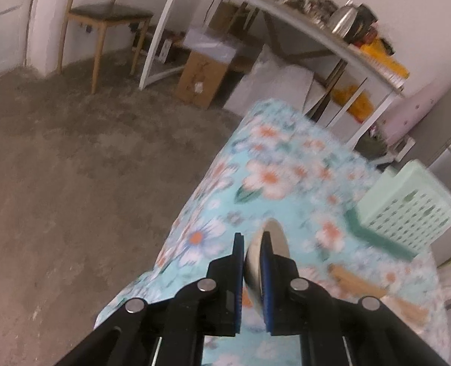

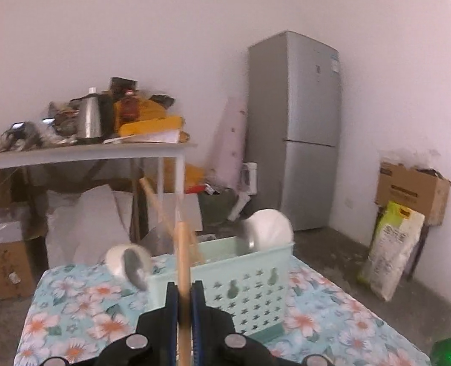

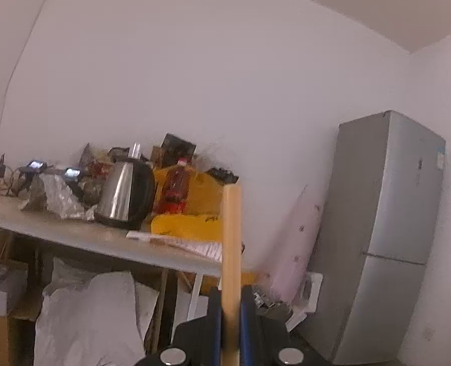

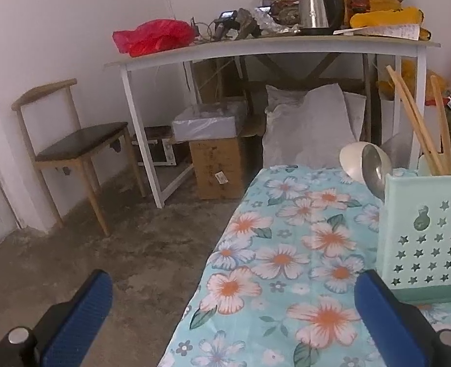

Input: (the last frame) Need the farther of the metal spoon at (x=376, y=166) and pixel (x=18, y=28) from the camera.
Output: Pixel (x=18, y=28)
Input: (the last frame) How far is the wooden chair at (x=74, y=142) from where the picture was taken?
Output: 1.283m
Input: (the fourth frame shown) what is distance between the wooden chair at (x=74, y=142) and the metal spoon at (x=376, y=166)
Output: 1.355m
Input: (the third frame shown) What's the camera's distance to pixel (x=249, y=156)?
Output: 2.114m
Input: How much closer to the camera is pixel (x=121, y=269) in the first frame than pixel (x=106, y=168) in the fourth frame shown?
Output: 1.162m
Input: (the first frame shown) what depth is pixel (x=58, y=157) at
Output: 0.698m
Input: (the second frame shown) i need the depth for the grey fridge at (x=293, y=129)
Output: 1.903m
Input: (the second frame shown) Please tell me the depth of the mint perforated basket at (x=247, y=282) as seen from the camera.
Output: 0.285m
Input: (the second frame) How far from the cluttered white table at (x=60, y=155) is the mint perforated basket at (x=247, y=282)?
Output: 0.799m
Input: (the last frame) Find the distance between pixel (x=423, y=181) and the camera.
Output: 0.203m
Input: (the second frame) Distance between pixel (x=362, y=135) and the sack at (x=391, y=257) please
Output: 1.127m
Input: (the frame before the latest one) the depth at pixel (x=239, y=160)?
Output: 2.096m
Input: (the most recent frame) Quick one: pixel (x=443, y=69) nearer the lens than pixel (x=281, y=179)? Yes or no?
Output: No
